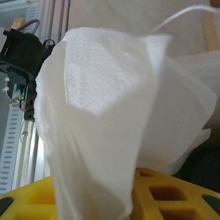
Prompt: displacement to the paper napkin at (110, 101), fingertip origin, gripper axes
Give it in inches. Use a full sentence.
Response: Getting the fingertips onto the paper napkin at (110, 101) requires moving 0.0 inches to the right, 1.7 inches up and 0.4 inches back.

